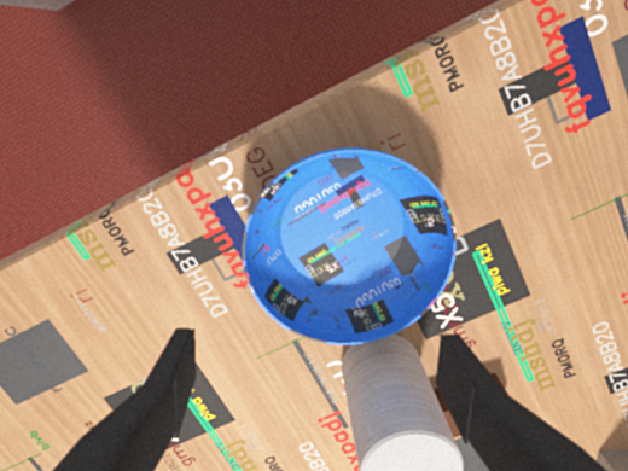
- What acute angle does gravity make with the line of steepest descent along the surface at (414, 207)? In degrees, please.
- About 48 deg.
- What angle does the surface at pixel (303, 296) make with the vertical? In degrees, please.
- About 45 deg.
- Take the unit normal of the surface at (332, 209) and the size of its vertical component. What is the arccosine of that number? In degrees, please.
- About 0 deg.
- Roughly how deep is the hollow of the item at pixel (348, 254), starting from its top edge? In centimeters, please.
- About 3.2cm.
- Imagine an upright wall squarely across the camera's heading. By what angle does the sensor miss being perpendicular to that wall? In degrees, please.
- About 23 deg.
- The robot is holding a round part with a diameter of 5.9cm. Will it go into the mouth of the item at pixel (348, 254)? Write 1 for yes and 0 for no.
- 1
